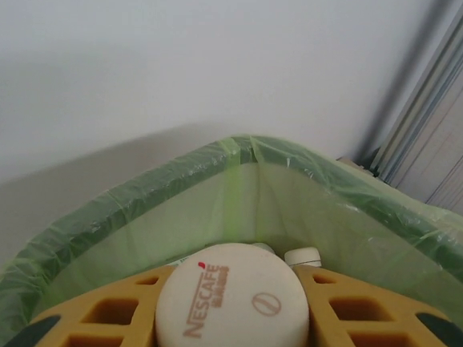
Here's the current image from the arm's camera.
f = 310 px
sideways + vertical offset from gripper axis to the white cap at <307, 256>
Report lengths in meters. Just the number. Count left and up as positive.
-0.064, -0.124
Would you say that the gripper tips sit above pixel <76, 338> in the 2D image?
yes
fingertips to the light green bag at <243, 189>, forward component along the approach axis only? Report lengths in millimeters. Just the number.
176
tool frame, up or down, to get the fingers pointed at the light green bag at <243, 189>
down
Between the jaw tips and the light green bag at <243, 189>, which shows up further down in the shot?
the jaw tips
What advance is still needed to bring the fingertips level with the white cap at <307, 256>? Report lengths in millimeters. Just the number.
146
